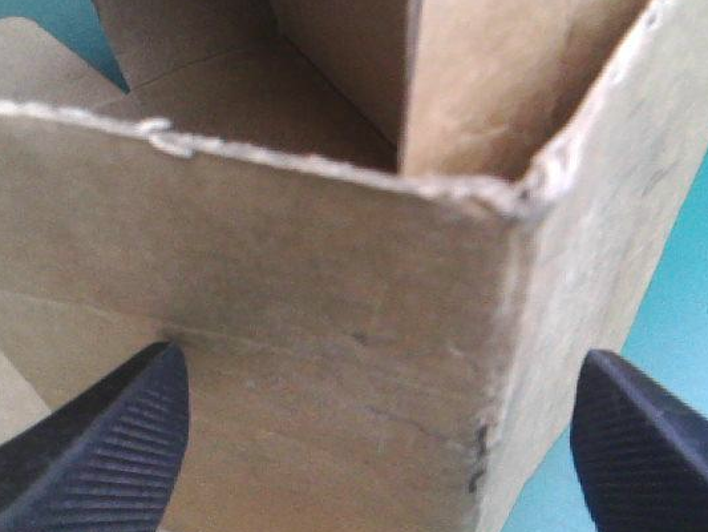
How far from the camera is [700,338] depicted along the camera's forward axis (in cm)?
25.7

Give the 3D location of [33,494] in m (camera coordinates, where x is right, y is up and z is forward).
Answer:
(-0.035, -0.025, 0.075)

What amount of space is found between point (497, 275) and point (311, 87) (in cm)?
24.7

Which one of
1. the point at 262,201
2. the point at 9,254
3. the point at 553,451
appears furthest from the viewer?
the point at 553,451

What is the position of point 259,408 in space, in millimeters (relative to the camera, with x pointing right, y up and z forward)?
(-19, -29, 136)

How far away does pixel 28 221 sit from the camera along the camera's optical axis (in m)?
0.112

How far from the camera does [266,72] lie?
0.320 metres

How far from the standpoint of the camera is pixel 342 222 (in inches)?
3.44

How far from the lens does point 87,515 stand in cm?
8.7

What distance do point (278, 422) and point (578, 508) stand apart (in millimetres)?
136

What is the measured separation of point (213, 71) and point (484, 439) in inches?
9.83

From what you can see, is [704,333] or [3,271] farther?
[704,333]

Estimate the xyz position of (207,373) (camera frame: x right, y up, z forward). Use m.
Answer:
(-0.028, -0.021, 0.131)

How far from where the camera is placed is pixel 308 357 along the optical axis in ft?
0.378

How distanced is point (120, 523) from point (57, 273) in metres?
0.047

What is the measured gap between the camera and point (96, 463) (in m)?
0.089

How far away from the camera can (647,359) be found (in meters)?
0.254

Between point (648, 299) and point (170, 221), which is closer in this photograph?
point (170, 221)

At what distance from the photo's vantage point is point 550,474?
23.3 cm

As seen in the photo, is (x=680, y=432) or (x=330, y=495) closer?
(x=680, y=432)

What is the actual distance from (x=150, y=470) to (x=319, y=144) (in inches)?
8.16

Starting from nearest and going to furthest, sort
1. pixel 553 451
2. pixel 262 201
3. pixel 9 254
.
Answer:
pixel 262 201 < pixel 9 254 < pixel 553 451

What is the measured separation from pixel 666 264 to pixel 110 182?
24.7 centimetres
